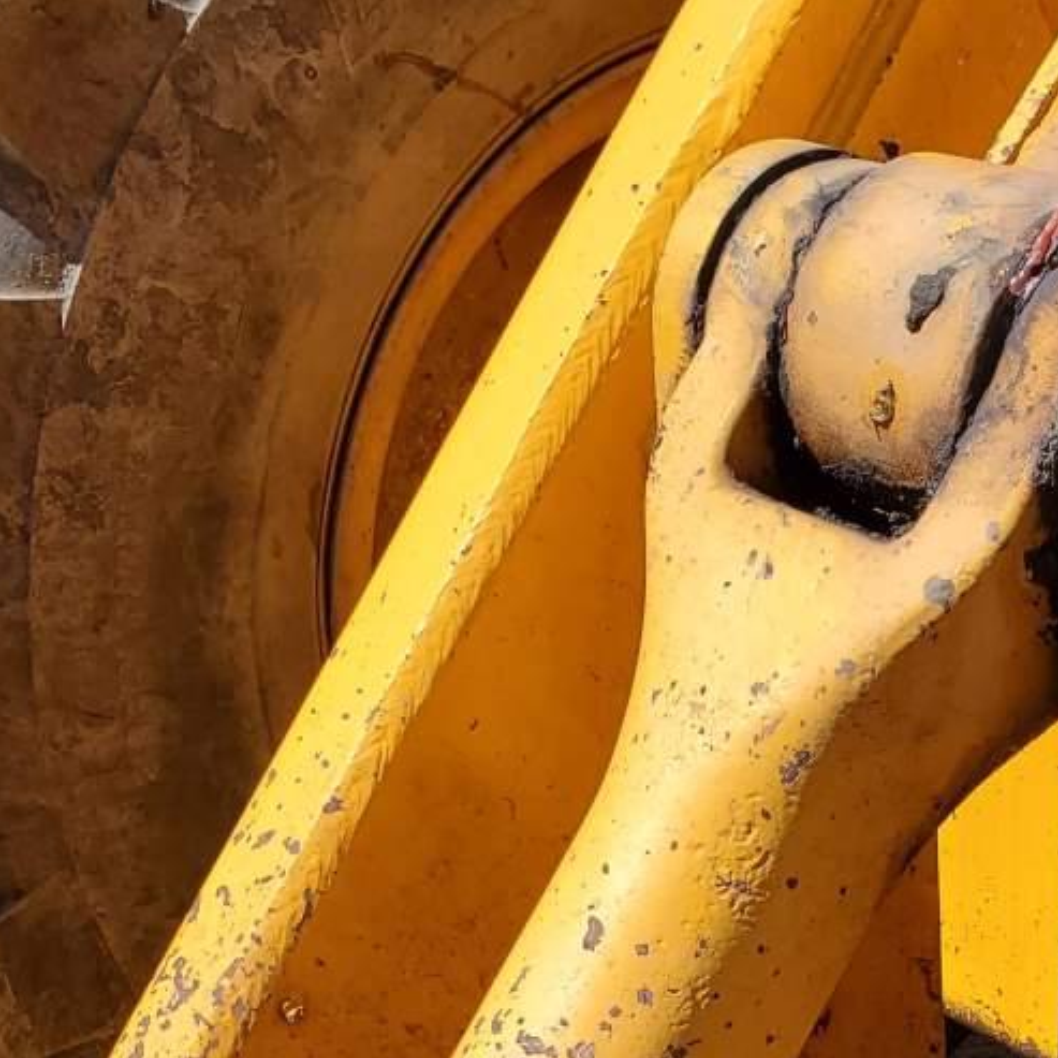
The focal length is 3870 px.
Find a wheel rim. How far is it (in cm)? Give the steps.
Location: (451, 320)
Endpoints: (325, 636), (642, 43)
Span in pixels = sqrt((642 - 325)**2 + (636 - 43)**2) = 672 px
Actual span ~ 38.4 cm
Distance from the camera = focal length * actual span / span in pixels = 3870 * 38.4 / 672 = 221.1 cm
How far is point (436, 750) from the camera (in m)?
1.820
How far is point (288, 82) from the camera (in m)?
2.053
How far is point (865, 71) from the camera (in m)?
1.871
